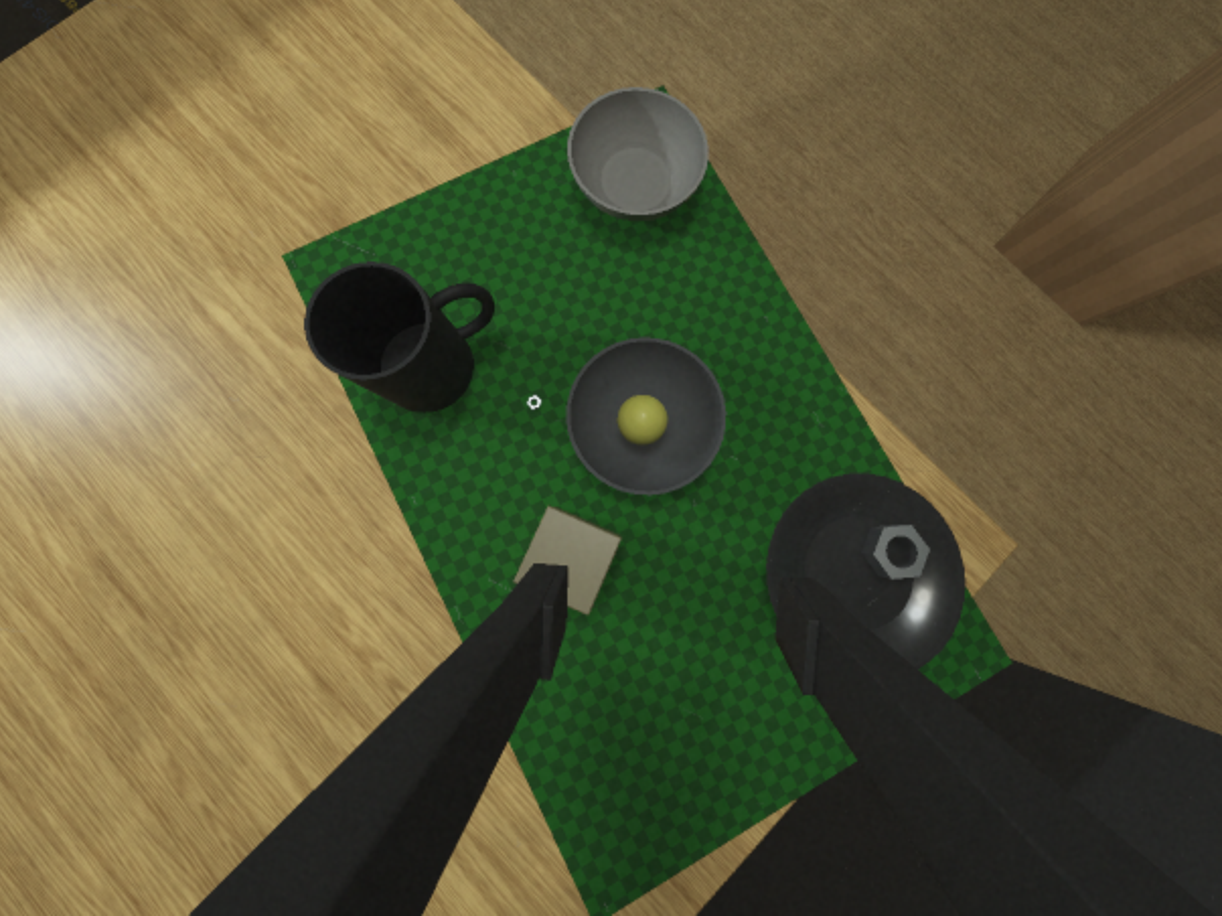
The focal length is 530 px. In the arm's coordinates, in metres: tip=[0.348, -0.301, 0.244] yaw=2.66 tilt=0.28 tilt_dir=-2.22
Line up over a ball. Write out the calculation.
Ball: at (643, 420)
Spot straight below the gripper: (630, 542)
Offset right in the picture ~ 0.004 m
Offset up in the picture ~ 0.091 m
Picture right, in the arm's axes = (cos(yaw), sin(yaw)) = (cos(2.66), sin(2.66)) = (-0.886, 0.463)
Picture up, in the arm's axes = (-sin(yaw), cos(yaw)) = (-0.463, -0.886)
Move = offset right * picture right + offset up * picture up = 0.004 * (-0.886, 0.463) + 0.091 * (-0.463, -0.886) = (-0.046, -0.079) m
Target = tip + move = (0.348, -0.301) + (-0.046, -0.079) = (0.302, -0.380) m
Distance to move = sqrt((-0.046)**2 + (-0.079)**2) = 0.091 m
Lined up before moving (within 0.02 m)? 0.091 >= 0.02, so no
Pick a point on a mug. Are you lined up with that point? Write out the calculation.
Mug: at (388, 327)
Spot straight below the gripper: (630, 542)
Offset right in the picture ~ -0.202 m
Offset up in the picture ~ 0.161 m
Picture right, in the arm's axes = (cos(yaw), sin(yaw)) = (cos(2.66), sin(2.66)) = (-0.886, 0.463)
Picture up, in the arm's axes = (-sin(yaw), cos(yaw)) = (-0.463, -0.886)
Move = offset right * picture right + offset up * picture up = -0.202 * (-0.886, 0.463) + 0.161 * (-0.463, -0.886) = (0.104, -0.236) m
Target = tip + move = (0.348, -0.301) + (0.104, -0.236) = (0.452, -0.537) m
Distance to move = sqrt(0.104**2 + (-0.236)**2) = 0.258 m
Lined up (within 0.02 m)? 0.258 >= 0.02, so no
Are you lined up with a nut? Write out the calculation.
Nut: at (908, 546)
Spot straight below the gripper: (630, 542)
Offset right in the picture ~ 0.219 m
Offset up in the picture ~ 0.007 m
Picture right, in the arm's axes = (cos(yaw), sin(yaw)) = (cos(2.66), sin(2.66)) = (-0.886, 0.463)
Picture up, in the arm's axes = (-sin(yaw), cos(yaw)) = (-0.463, -0.886)
Move = offset right * picture right + offset up * picture up = 0.219 * (-0.886, 0.463) + 0.007 * (-0.463, -0.886) = (-0.197, 0.095) m
Target = tip + move = (0.348, -0.301) + (-0.197, 0.095) = (0.151, -0.206) m
Distance to move = sqrt((-0.197)**2 + 0.095**2) = 0.219 m
Lined up (within 0.02 m)? 0.219 >= 0.02, so no
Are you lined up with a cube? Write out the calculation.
Cube: at (576, 552)
Spot straight below the gripper: (630, 542)
Offset right in the picture ~ -0.039 m
Offset up in the picture ~ -0.006 m
Picture right, in the arm's axes = (cos(yaw), sin(yaw)) = (cos(2.66), sin(2.66)) = (-0.886, 0.463)
Picture up, in the arm's axes = (-sin(yaw), cos(yaw)) = (-0.463, -0.886)
Move = offset right * picture right + offset up * picture up = -0.039 * (-0.886, 0.463) + (-0.006) * (-0.463, -0.886) = (0.037, -0.013) m
Target = tip + move = (0.348, -0.301) + (0.037, -0.013) = (0.385, -0.314) m
Distance to move = sqrt(0.037**2 + (-0.013)**2) = 0.039 m
Lined up (within 0.02 m)? 0.039 >= 0.02, so no
